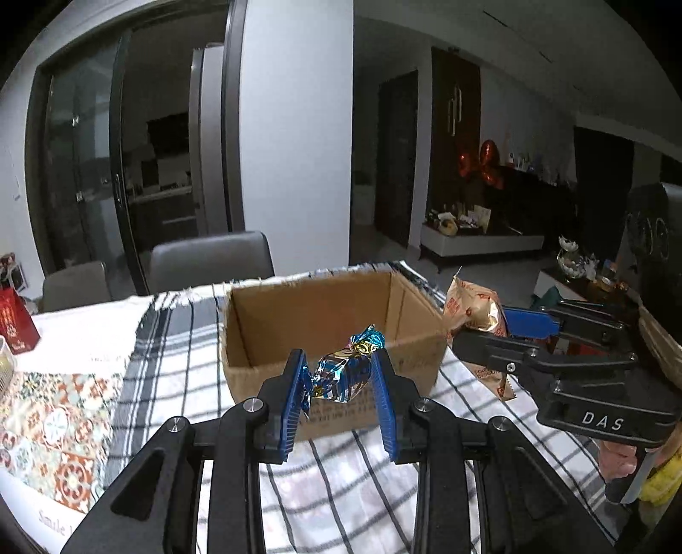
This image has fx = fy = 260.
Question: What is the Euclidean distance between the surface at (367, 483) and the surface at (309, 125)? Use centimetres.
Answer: approx 143.0 cm

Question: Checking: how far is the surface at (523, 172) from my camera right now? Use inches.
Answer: 93.8 in or so.

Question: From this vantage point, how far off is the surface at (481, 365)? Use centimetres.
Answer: It's about 12.4 cm away.

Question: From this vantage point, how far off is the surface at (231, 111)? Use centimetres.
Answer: 101.0 cm, roughly.

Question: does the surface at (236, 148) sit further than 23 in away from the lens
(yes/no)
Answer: Yes.

